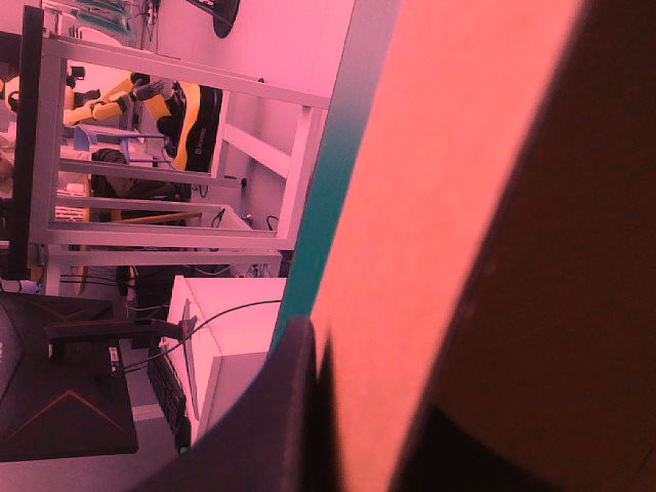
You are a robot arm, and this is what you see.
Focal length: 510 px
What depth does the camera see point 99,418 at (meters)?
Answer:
Estimated at 1.27 m.
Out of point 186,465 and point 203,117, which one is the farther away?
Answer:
I'd go with point 203,117.
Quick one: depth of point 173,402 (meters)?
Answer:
1.64 m from the camera.
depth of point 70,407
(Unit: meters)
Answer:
Estimated at 1.27 m.
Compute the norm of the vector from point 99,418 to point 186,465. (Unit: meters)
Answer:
Somewhere around 1.40 m.
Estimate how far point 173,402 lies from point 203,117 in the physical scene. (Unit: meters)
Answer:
About 1.96 m, straight-line.
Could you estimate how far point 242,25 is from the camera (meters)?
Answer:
Looks like 2.89 m.
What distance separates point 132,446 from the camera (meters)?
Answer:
Close to 1.23 m.
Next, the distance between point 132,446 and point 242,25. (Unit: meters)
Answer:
About 2.35 m apart.
